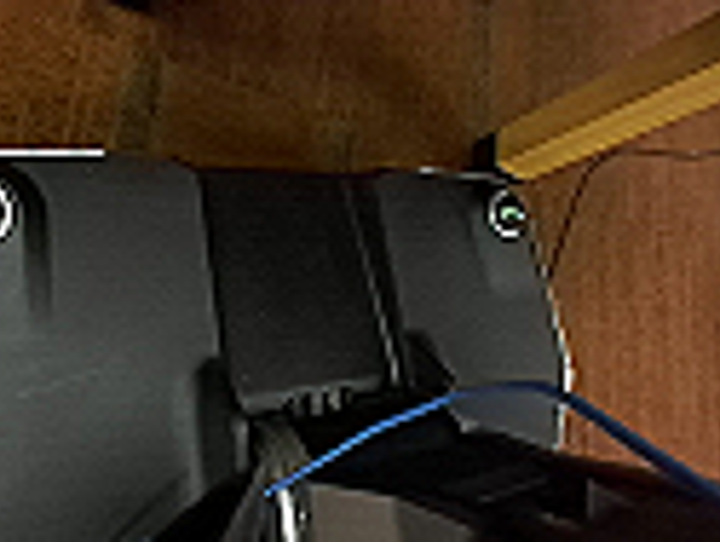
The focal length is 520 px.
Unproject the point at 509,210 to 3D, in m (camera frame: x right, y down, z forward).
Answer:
(0.180, -0.073, 0.641)

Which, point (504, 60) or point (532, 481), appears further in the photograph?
point (504, 60)

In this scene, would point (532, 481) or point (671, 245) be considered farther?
point (671, 245)

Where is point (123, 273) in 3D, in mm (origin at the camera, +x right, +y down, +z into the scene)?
(-192, 2, 417)

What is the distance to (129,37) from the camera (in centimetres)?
71.8

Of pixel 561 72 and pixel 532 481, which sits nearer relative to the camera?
pixel 532 481

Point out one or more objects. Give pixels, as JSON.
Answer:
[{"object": "blue cable", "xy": [492, 389]}]

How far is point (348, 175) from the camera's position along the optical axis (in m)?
0.599

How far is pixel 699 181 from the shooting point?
4.944 feet

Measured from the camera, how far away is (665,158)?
1.433 m

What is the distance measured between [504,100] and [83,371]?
39.30 inches

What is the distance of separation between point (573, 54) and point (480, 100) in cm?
37.8

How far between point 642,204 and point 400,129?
2.422 feet

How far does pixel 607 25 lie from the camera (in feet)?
4.570

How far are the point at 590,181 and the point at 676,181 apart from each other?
372 millimetres

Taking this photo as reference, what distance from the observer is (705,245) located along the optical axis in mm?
1462

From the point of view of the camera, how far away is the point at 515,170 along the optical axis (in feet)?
3.193

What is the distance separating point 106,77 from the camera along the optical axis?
27.30 inches
